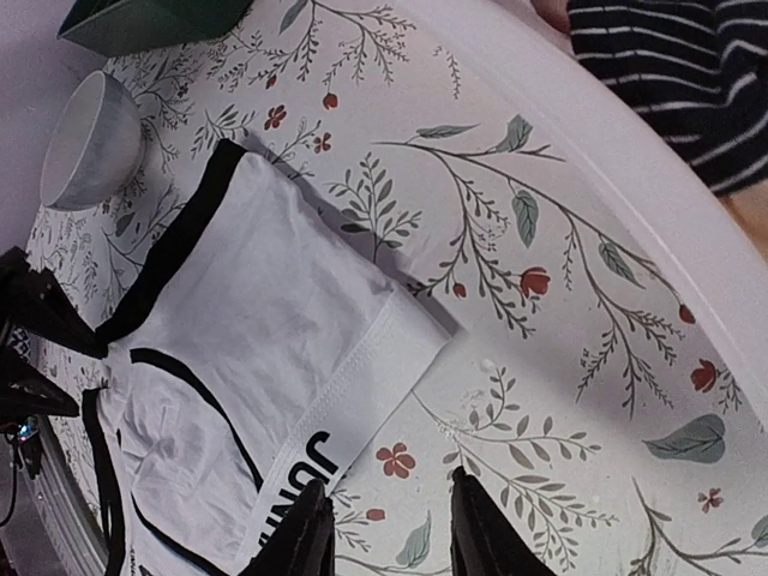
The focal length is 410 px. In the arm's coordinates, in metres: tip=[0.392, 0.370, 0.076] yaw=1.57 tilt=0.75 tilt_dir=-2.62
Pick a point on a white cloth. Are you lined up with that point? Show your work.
White cloth: at (303, 347)
Spot straight below the gripper: (461, 444)
Error right in the picture ≈ -0.074 m
Error up in the picture ≈ 0.042 m
Picture right, in the arm's axes = (cos(yaw), sin(yaw)) = (cos(1.57), sin(1.57)) = (0.001, 1.000)
Picture up, in the arm's axes = (-sin(yaw), cos(yaw)) = (-1.000, 0.001)
Move = error right · picture right + error up · picture up = -0.074 · (0.001, 1.000) + 0.042 · (-1.000, 0.001) = (-0.042, -0.074) m
New position = tip + move = (0.392, 0.370) + (-0.042, -0.074) = (0.350, 0.296) m
Distance to move = √((-0.042)² + (-0.074)²) = 0.085 m
Lined up (within 0.02 m)? 0.085 ≥ 0.02, so no
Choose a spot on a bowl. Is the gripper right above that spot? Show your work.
Bowl: at (94, 153)
Spot straight below the gripper: (461, 444)
Error right in the picture ≈ -0.224 m
Error up in the picture ≈ 0.171 m
Picture right, in the arm's axes = (cos(yaw), sin(yaw)) = (cos(1.57), sin(1.57)) = (0.001, 1.000)
Picture up, in the arm's axes = (-sin(yaw), cos(yaw)) = (-1.000, 0.001)
Move = error right · picture right + error up · picture up = -0.224 · (0.001, 1.000) + 0.171 · (-1.000, 0.001) = (-0.171, -0.224) m
New position = tip + move = (0.392, 0.370) + (-0.171, -0.224) = (0.221, 0.146) m
Distance to move = √((-0.171)² + (-0.224)²) = 0.282 m
Lined up (within 0.02 m)? 0.282 ≥ 0.02, so no
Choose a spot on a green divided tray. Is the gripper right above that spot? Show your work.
Green divided tray: at (111, 27)
Spot straight below the gripper: (461, 444)
Error right in the picture ≈ -0.271 m
Error up in the picture ≈ 0.322 m
Picture right, in the arm's axes = (cos(yaw), sin(yaw)) = (cos(1.57), sin(1.57)) = (0.001, 1.000)
Picture up, in the arm's axes = (-sin(yaw), cos(yaw)) = (-1.000, 0.001)
Move = error right · picture right + error up · picture up = -0.271 · (0.001, 1.000) + 0.322 · (-1.000, 0.001) = (-0.322, -0.271) m
New position = tip + move = (0.392, 0.370) + (-0.322, -0.271) = (0.070, 0.099) m
Distance to move = √((-0.322)² + (-0.271)²) = 0.421 m
Lined up (within 0.02 m)? 0.421 ≥ 0.02, so no
